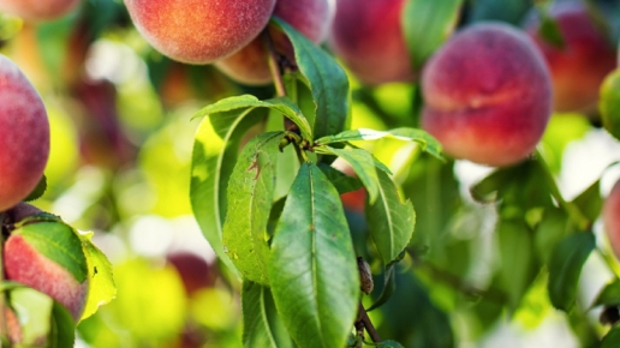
measured depth of the green leaf near x=216, y=169 = 22.0 inches
the spot at pixel x=213, y=141 z-depth = 22.1 inches
camera range to the spot at pixel x=370, y=15 = 29.8 inches
lens-to-spot at pixel x=370, y=48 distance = 30.0 inches
the spot at pixel x=469, y=69 depth from viewpoint = 26.4 inches
est. distance the green leaf near x=216, y=169 to the spot at pixel x=213, y=141 = 0.5 inches
dist the spot at pixel x=370, y=15 to the spot at pixel x=469, y=69 = 3.9 inches
